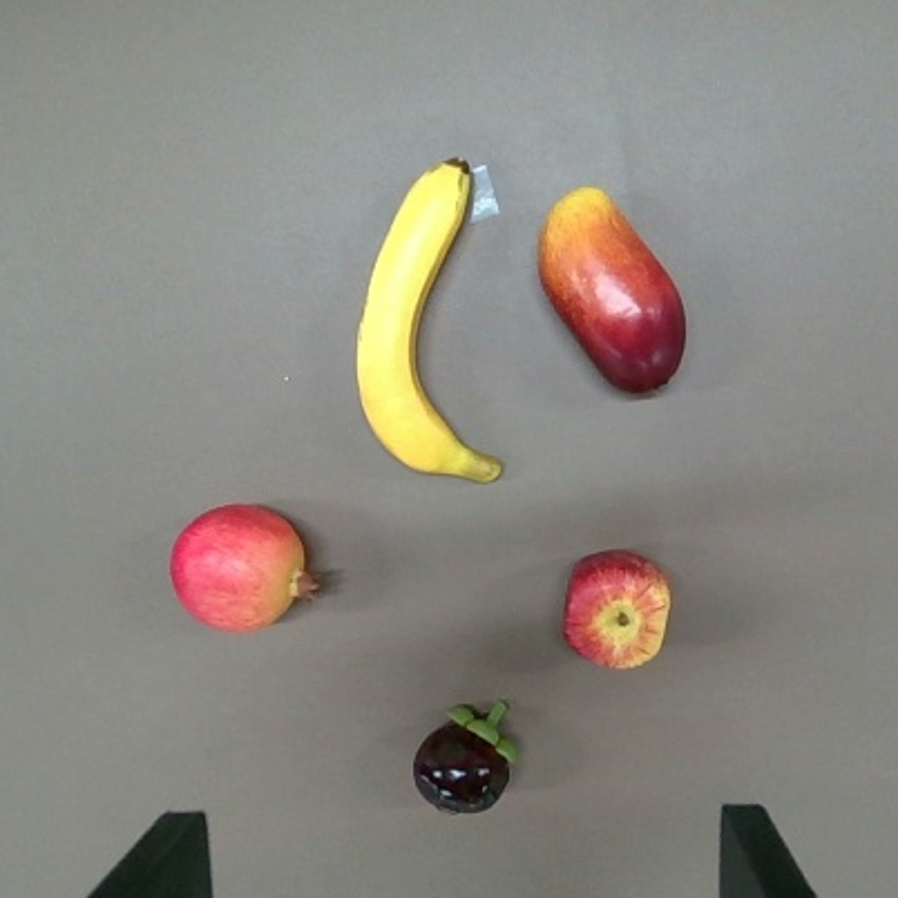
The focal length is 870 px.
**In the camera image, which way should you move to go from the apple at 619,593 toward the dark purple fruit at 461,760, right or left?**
Left.

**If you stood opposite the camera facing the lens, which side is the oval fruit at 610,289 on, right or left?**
Left.

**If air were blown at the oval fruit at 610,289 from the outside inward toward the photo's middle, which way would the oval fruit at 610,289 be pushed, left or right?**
Left.

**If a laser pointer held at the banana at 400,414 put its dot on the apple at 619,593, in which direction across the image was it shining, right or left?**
Right.

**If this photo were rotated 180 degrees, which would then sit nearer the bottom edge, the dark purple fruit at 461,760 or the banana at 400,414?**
The banana.

